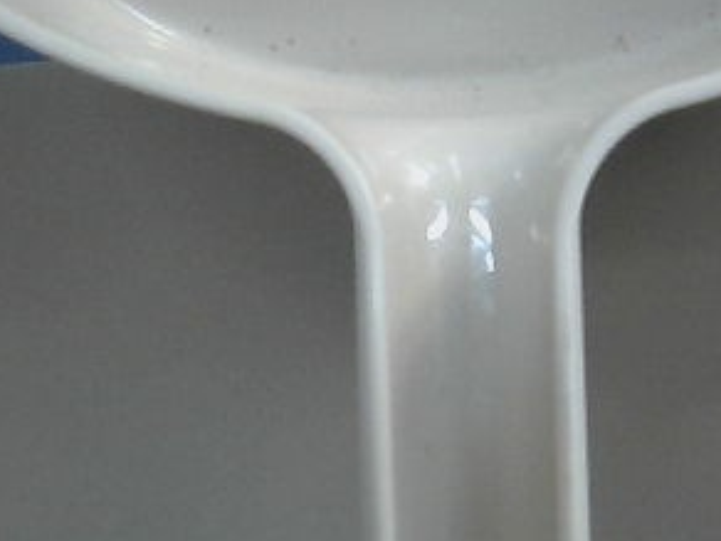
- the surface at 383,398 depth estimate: 16.1 cm.
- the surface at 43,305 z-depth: 24.9 cm.
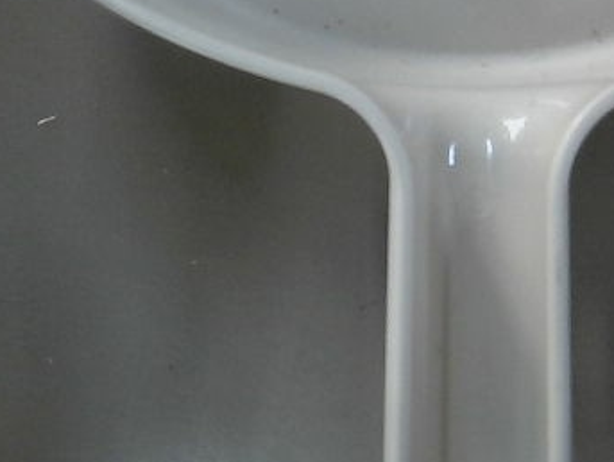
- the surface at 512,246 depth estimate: 15.0 cm.
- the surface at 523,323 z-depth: 14.9 cm.
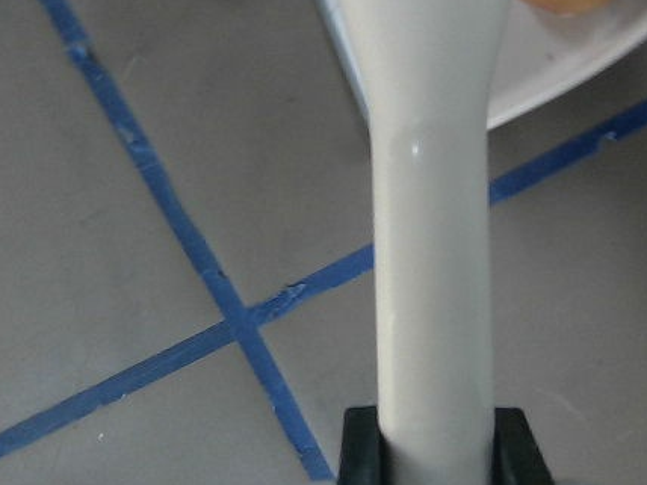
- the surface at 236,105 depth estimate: 29.5 cm.
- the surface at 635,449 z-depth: 31.4 cm.
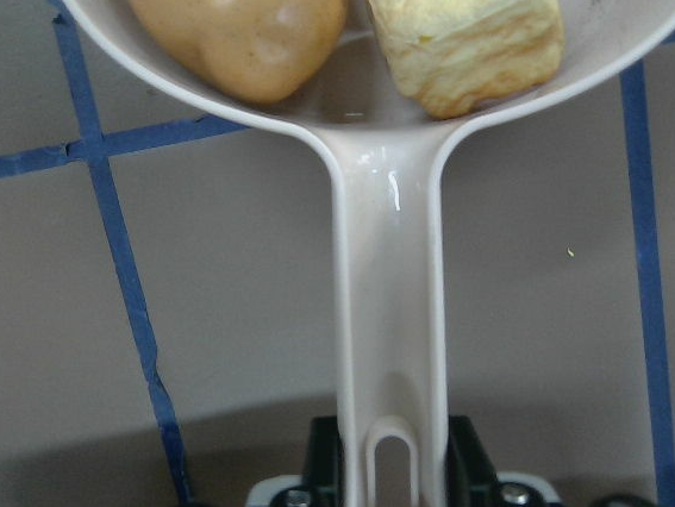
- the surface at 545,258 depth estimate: 24.8 cm.
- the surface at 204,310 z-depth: 26.5 cm.
